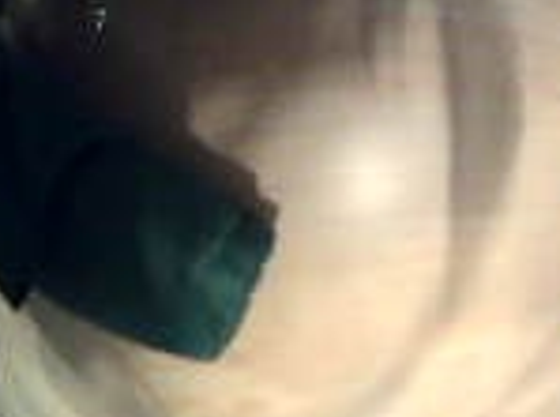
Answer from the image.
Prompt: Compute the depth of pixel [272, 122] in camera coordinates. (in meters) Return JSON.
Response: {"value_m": 0.057}

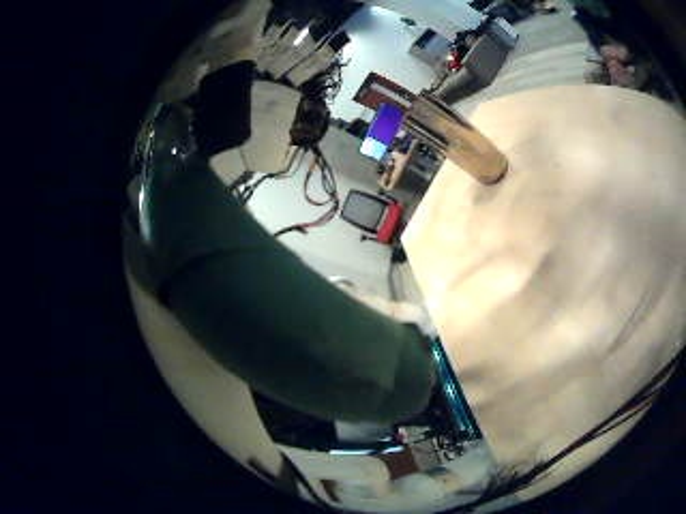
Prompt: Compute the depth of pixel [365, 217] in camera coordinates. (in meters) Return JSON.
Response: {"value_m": 2.021}

